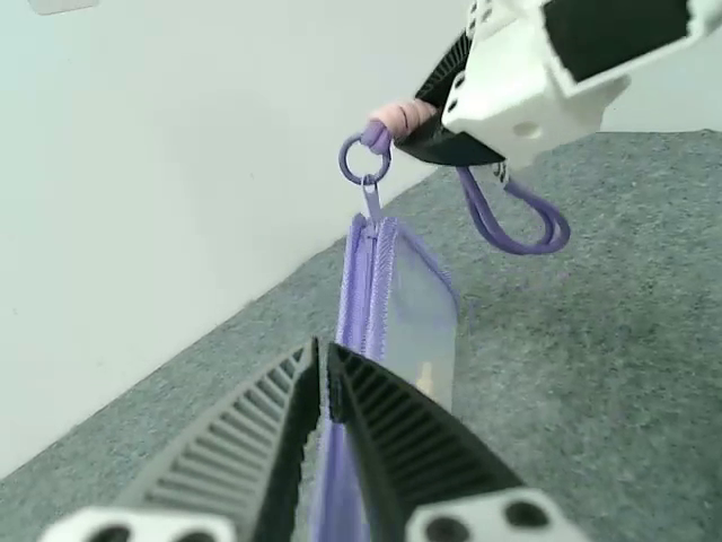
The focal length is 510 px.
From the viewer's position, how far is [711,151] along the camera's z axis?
570 mm

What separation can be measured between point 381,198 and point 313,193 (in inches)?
4.64

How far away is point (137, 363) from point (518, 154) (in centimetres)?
47.2

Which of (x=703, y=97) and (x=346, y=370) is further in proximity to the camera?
(x=703, y=97)

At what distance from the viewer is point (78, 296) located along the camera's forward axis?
0.488 metres

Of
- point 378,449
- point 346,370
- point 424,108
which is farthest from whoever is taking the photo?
point 424,108

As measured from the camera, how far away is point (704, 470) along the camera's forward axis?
0.928ft

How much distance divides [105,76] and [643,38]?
0.467 m

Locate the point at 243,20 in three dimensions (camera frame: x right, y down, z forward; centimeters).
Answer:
(-12.2, -26.4, 53.9)

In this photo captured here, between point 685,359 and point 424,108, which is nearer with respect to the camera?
point 424,108

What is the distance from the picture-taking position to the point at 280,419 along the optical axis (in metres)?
0.102

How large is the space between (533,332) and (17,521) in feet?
1.482

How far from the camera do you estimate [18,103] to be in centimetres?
42.9

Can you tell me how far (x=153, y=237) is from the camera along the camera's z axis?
52.2 centimetres

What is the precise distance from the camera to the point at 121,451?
0.453m

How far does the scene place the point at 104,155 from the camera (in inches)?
18.84

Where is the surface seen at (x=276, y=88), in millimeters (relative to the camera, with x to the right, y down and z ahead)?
(-93, -207, 577)

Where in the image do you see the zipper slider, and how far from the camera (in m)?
[363, 162], 0.677 m
